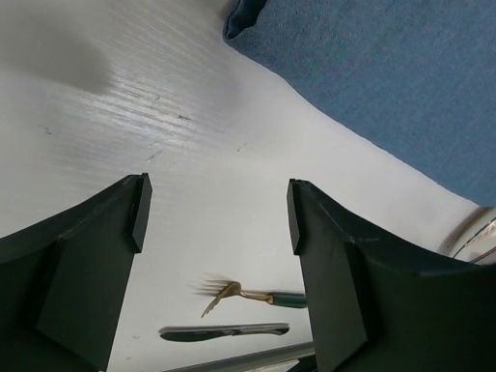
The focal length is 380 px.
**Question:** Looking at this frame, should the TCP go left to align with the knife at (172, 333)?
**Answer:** yes

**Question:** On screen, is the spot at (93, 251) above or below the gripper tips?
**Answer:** below

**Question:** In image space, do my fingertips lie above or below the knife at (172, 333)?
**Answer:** above

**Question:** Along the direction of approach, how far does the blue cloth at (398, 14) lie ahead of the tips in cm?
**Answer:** 8.6

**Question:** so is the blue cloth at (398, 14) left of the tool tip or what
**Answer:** no

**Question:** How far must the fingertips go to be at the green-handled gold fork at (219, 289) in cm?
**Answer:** 21.1

